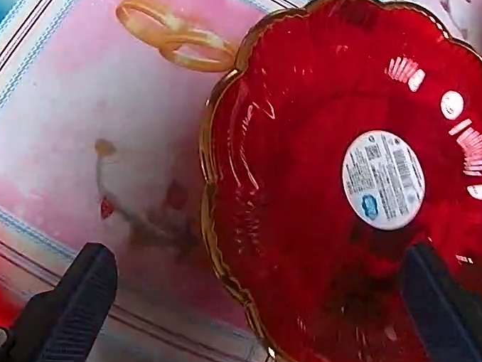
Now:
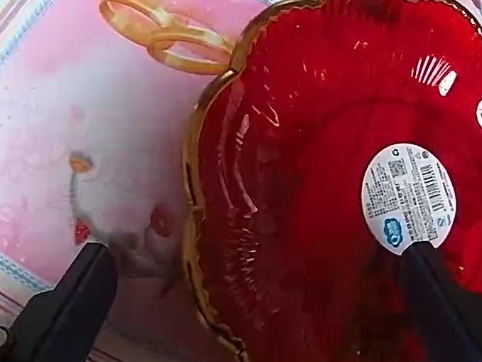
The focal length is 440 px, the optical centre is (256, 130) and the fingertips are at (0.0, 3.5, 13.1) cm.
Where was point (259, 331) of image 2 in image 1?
[263, 286]
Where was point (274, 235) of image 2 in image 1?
[272, 208]
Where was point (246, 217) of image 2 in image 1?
[251, 194]
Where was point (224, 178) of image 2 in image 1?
[232, 161]
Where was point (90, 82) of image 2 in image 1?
[110, 79]
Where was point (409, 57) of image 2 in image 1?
[384, 57]
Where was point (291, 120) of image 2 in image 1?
[284, 112]
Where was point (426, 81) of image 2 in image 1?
[398, 78]
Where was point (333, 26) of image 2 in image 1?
[319, 32]
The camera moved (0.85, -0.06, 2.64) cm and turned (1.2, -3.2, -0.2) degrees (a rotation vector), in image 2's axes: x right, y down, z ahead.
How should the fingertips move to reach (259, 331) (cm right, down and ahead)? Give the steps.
Match in image 1: (263, 286)
Lens distortion: too large to triangulate
Estimated depth ≈ 11.2 cm
Right of the camera ≈ 0.1 cm
Down from the camera ≈ 5.5 cm
Offset = (right, down, depth) - fingertips = (0.1, 5.5, 11.2) - (0.0, 3.5, 13.1) = (0.1, 2.0, -1.9) cm
Between the fingers? maybe
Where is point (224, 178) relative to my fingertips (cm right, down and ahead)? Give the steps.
Match in image 1: (232, 161)
Lens distortion: small
With the camera's turn undone = (232, 161) rotated by (-1.2, 3.2, 0.2) degrees = (256, 170)
Parallax in x = 256 - 224 = 32 px
Pixels from centre = 256 - 256 = 0 px
Depth = (focal length × move right - pixels from centre × move ahead) / parallax = (440 × 0.85 - 0 × 2.64) / 32 = (374 - 0) / 32 = 374 / 32 = 11.7 cm
Right of the camera = (x - centre x) × depth / focal length = (224 - 256) × 11.7 / 440 = -0.9 cm
Down from the camera = (y - centre y) × depth / focal length = (178 - 130) × 11.7 / 440 = 1.3 cm
Offset = (right, down, depth) - fingertips = (-0.9, 1.3, 11.7) - (0.0, 3.5, 13.1) = (-0.9, -2.2, -1.4) cm
Between the fingers? no
